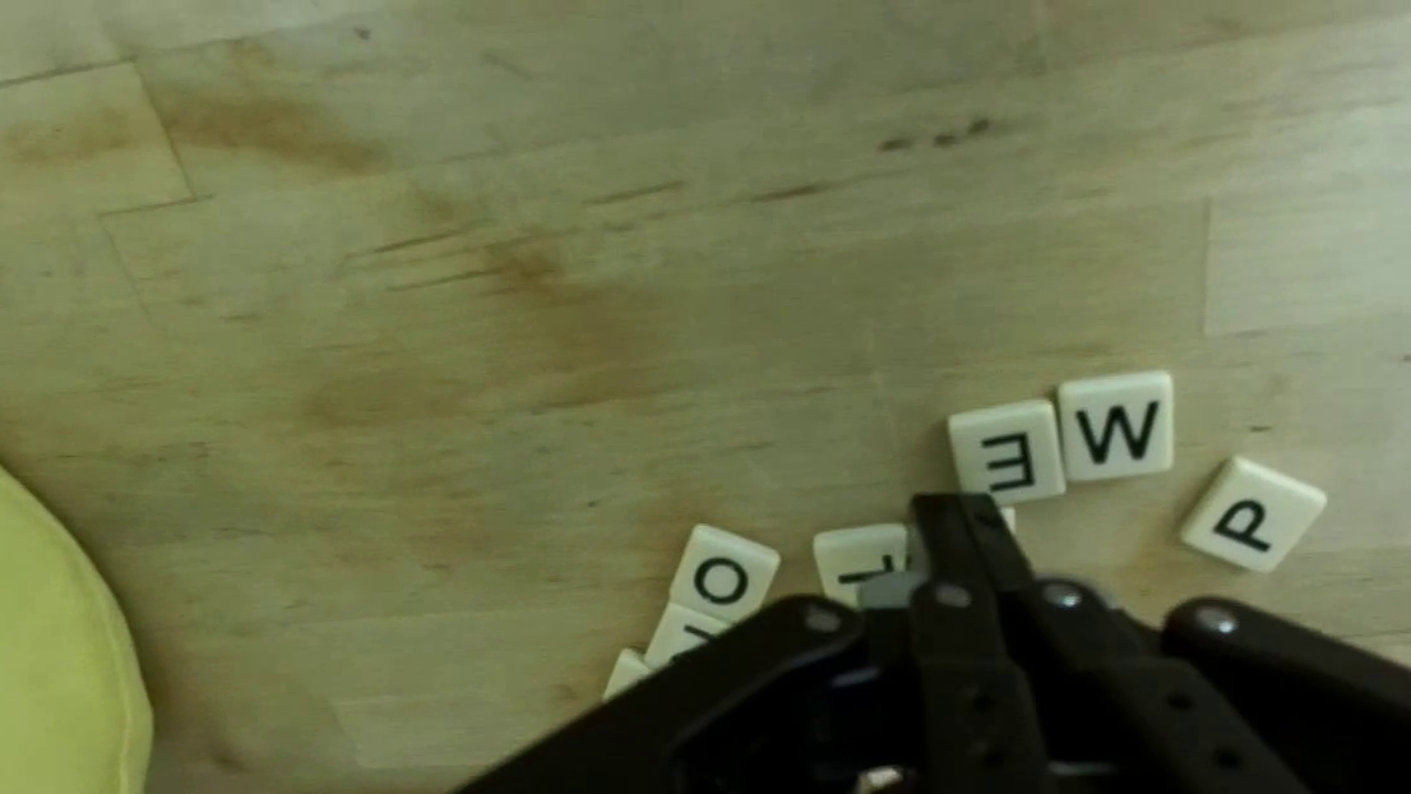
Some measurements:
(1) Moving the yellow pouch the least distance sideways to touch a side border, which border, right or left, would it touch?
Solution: left
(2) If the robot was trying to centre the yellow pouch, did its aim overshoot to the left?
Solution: no
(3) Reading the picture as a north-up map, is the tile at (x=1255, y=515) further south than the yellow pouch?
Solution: no
